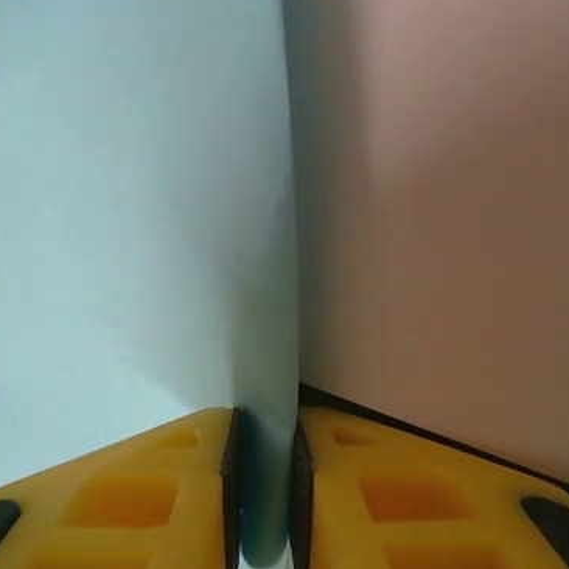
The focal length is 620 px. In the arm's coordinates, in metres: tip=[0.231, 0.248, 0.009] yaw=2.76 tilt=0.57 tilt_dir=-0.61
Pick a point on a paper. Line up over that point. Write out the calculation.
Paper: at (103, 142)
Going straight down, the gripper lands at: (269, 436)
Gap right in the image ≈ -0.024 m
Gap up in the image ≈ 0.044 m
Image right, in the arm's axes = (cos(yaw), sin(yaw)) = (cos(2.76), sin(2.76)) = (-0.928, 0.372)
Image up, in the arm's axes = (-sin(yaw), cos(yaw)) = (-0.372, -0.928)
Move = gap right × image right + gap up × image up = -0.024 × (-0.928, 0.372) + 0.044 × (-0.372, -0.928) = (0.006, -0.050) m
Target = tip + move = (0.231, 0.248) + (0.006, -0.050) = (0.237, 0.198) m
Length of the move = √(0.006² + (-0.050)²) = 0.050 m
Lined up before moving (within 0.02 m)? 0.050 ≥ 0.02, so no
